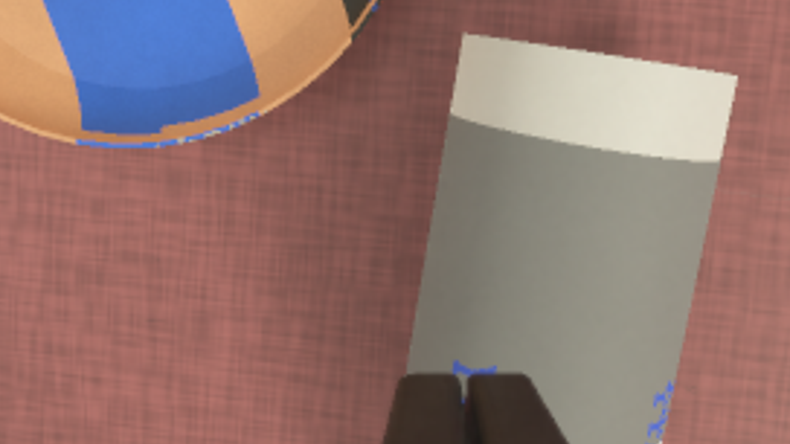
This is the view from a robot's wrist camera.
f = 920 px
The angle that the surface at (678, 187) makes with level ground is 37 degrees.
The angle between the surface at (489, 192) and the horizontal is 39 degrees.
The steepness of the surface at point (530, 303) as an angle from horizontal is 14 degrees.
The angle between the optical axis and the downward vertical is 12 degrees.
